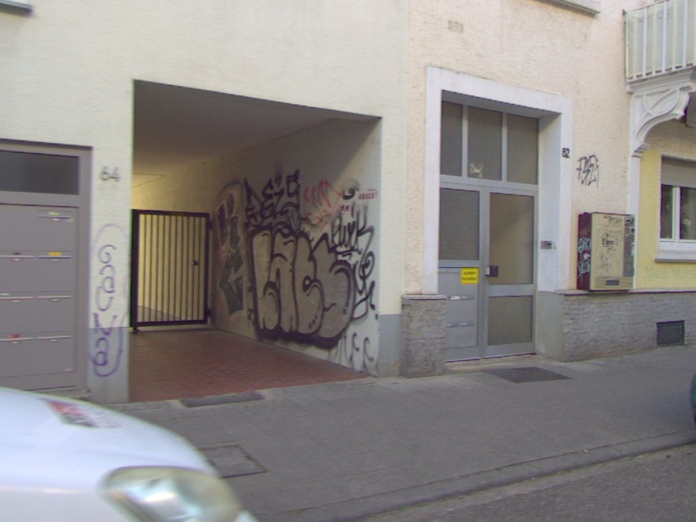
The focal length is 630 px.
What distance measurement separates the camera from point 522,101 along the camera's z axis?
8317 mm

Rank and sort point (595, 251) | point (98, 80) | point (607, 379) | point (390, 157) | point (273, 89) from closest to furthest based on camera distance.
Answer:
point (98, 80) → point (273, 89) → point (390, 157) → point (607, 379) → point (595, 251)

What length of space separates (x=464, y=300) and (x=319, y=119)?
2.91m

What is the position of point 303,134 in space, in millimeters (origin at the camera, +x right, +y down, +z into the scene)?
(-608, -1637, 8410)

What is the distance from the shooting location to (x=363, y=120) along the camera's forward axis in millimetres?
7309

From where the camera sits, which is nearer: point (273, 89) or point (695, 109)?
point (273, 89)

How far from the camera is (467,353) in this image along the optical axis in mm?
8294

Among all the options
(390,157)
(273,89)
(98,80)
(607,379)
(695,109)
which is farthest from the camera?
(695,109)

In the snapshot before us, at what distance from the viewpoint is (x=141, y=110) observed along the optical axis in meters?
7.58

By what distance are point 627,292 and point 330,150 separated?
16.3 feet

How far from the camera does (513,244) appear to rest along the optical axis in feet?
30.8

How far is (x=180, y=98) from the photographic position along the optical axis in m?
6.84

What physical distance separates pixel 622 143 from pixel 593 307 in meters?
2.45

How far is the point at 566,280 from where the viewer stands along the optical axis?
897 cm

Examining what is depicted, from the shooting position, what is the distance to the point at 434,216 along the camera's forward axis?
24.6ft

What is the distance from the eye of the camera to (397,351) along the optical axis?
23.9ft

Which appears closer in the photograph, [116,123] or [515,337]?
[116,123]

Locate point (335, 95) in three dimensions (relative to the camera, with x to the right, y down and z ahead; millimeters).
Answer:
(-137, -1704, 6703)

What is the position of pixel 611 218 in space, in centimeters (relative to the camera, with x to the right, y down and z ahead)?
(366, -57, 899)

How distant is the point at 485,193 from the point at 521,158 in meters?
0.84

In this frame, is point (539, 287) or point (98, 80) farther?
point (539, 287)

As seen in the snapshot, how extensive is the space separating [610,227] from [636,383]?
2.27 metres

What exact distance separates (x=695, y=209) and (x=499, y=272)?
13.5ft
